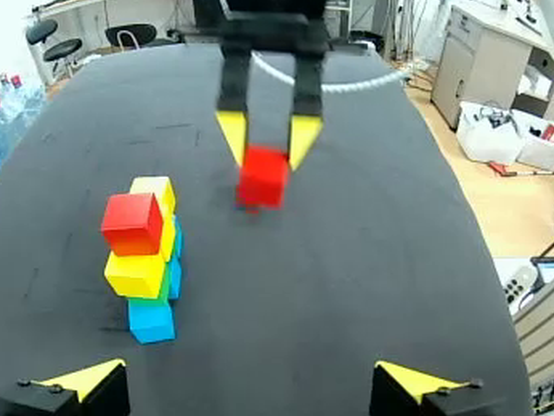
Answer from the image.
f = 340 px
Q: Scanning the image column by column from left to right, which do you reach first, the small red cube located at 267,164 or the yellow cube located at 134,275?
A: The yellow cube.
Q: If you flipped this picture across its horizontal axis, on which side of the yellow cube located at 134,275 would the small red cube located at 267,164 be: left or right?
A: Right.
